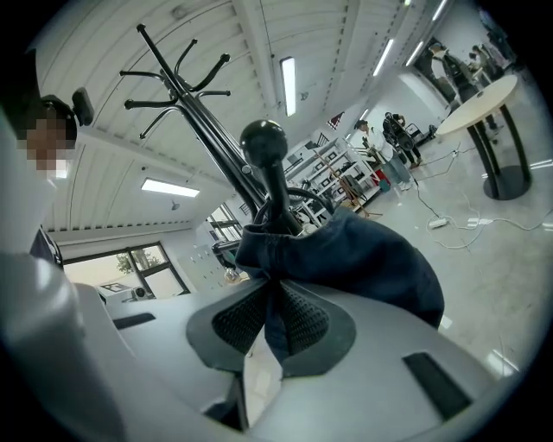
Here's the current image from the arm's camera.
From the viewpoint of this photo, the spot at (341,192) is 2.93m away.
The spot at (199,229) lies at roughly 4.27m from the camera.
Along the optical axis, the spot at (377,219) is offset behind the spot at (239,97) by 0.39m.
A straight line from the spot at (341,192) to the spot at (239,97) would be 2.84m long.
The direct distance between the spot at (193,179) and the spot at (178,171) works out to 0.59m.
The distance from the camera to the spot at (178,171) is 1.79m.
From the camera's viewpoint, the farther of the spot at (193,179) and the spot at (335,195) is the spot at (335,195).
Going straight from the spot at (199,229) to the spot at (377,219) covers 5.06m.
